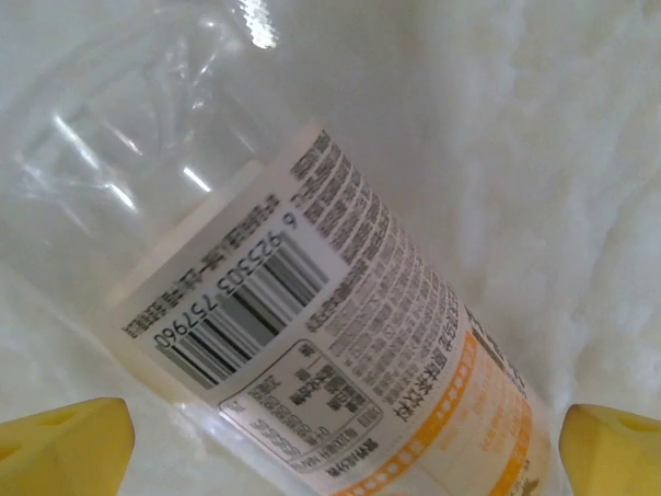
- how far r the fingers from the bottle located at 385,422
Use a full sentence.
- The distance separating the bottle located at 385,422 from the fingertips is 26 millimeters.
